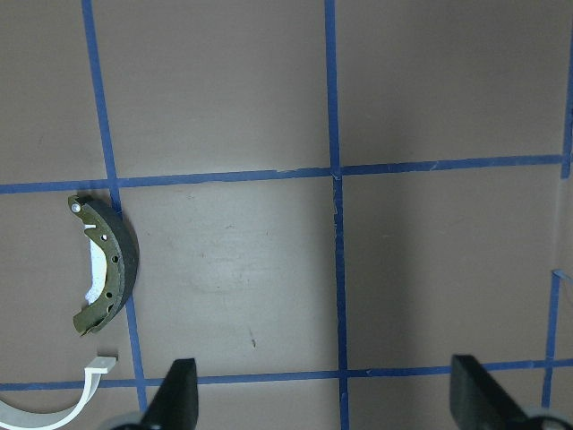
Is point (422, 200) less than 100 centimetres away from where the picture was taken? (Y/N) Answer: Y
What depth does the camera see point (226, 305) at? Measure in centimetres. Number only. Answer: 47.5
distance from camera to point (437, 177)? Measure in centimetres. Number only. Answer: 44.3
